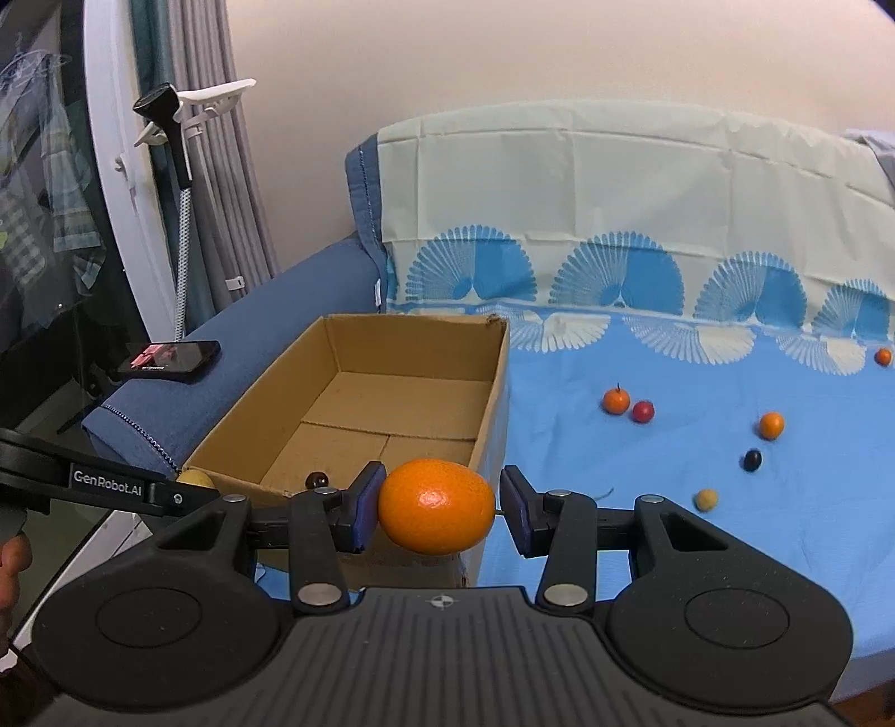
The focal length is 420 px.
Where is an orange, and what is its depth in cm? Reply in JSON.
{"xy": [437, 506], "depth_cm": 11.6}
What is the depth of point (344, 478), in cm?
46.9
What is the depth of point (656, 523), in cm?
7.7
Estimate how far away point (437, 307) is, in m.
0.858
